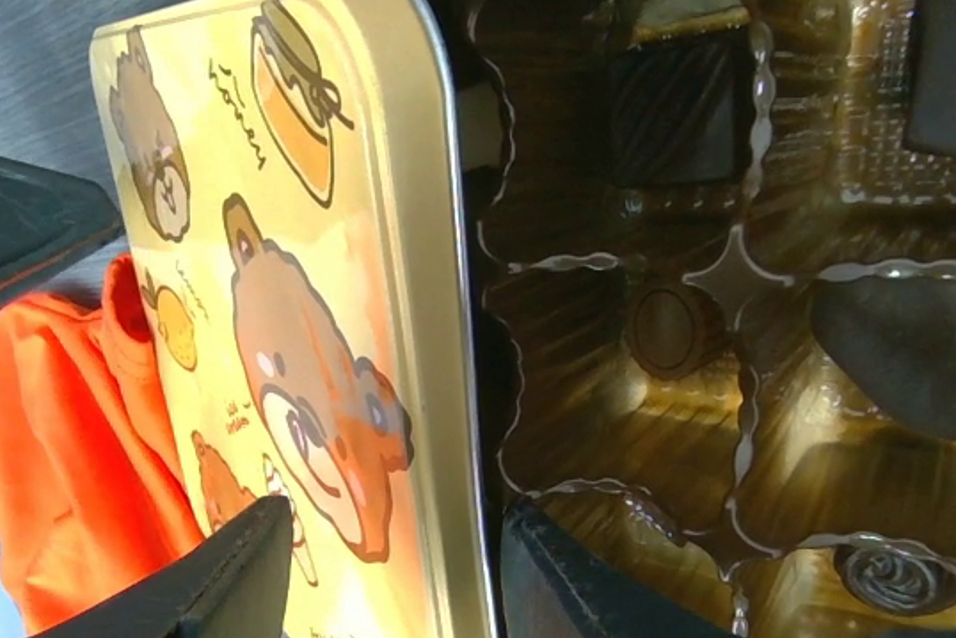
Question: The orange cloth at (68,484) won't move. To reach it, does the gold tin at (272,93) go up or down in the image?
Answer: down

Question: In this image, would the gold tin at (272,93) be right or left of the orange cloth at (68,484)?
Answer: right

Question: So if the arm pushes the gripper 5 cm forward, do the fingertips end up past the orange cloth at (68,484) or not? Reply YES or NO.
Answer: NO

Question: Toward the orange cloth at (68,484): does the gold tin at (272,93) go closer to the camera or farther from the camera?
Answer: farther

